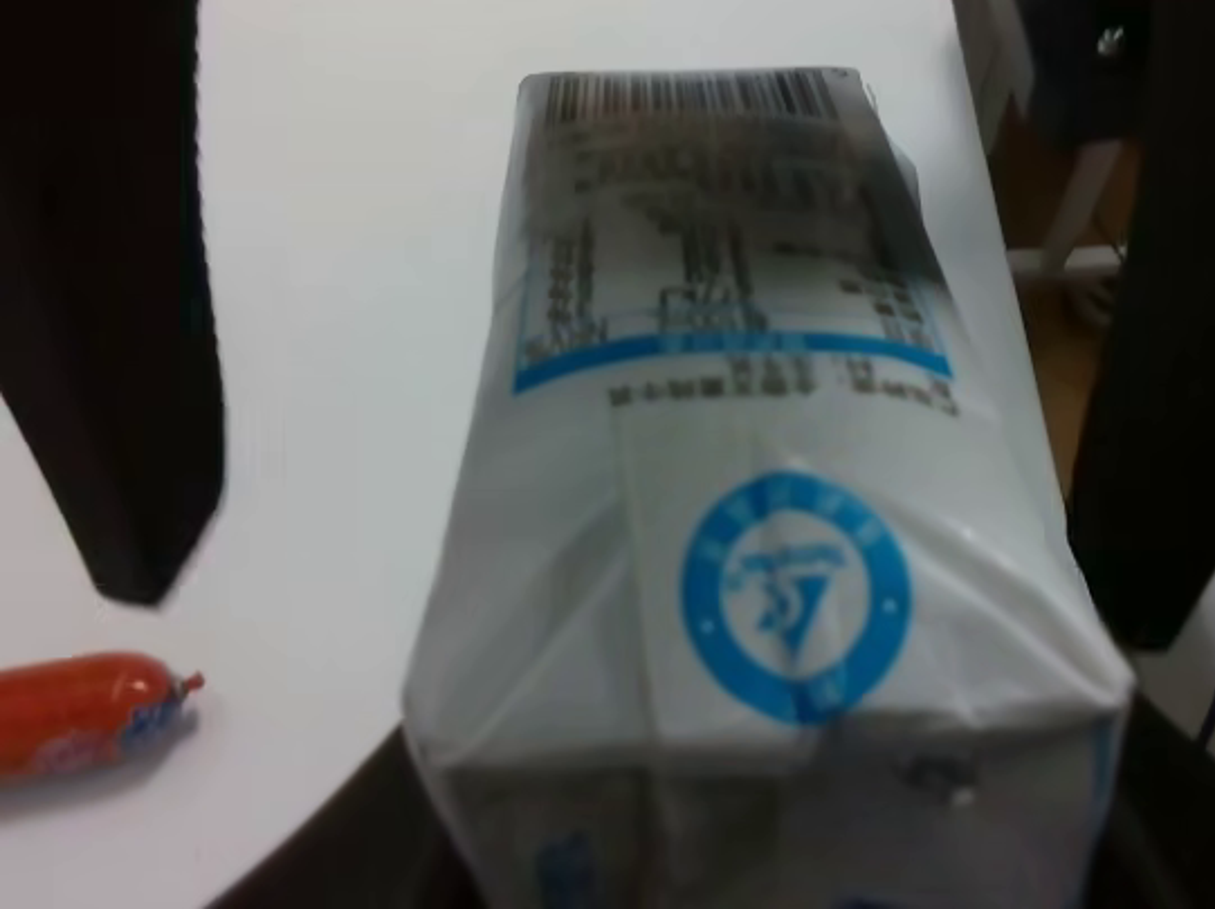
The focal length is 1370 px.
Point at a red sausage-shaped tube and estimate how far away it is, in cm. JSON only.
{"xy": [79, 705], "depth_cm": 33.0}
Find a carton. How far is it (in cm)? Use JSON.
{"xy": [744, 506], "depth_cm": 8.2}
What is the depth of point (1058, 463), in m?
0.404
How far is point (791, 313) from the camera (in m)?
0.097
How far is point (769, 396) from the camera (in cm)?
9.0
